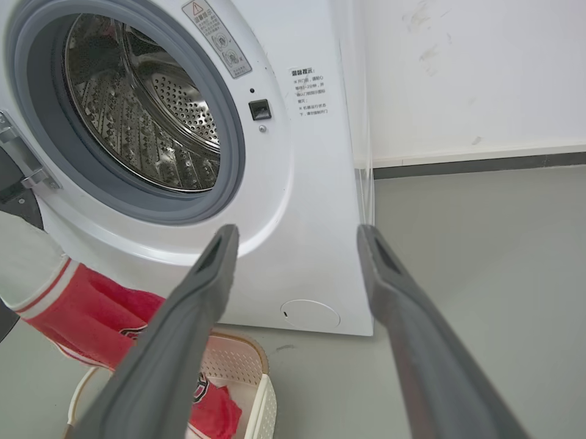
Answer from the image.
- basket visible: 1
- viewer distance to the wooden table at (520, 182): can't see any wooden table
